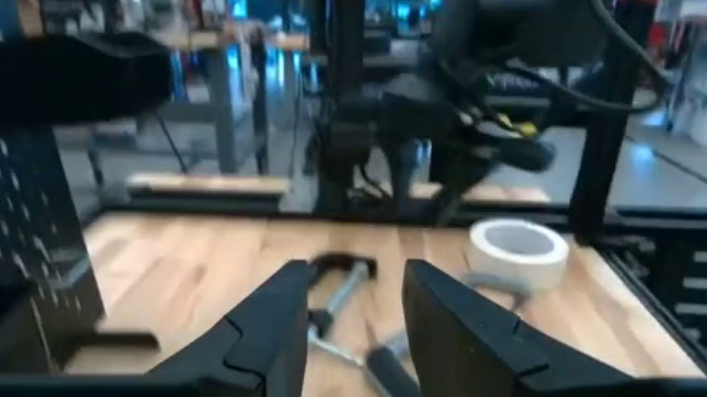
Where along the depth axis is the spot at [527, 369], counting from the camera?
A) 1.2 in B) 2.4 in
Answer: B
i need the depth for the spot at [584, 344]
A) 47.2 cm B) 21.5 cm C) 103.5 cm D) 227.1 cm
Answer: A
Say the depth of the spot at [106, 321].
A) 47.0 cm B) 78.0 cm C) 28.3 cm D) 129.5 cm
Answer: A
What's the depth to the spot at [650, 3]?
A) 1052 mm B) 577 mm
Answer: B
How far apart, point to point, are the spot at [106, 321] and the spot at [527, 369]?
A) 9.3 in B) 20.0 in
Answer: B
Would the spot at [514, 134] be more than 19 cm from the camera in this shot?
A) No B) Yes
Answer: B
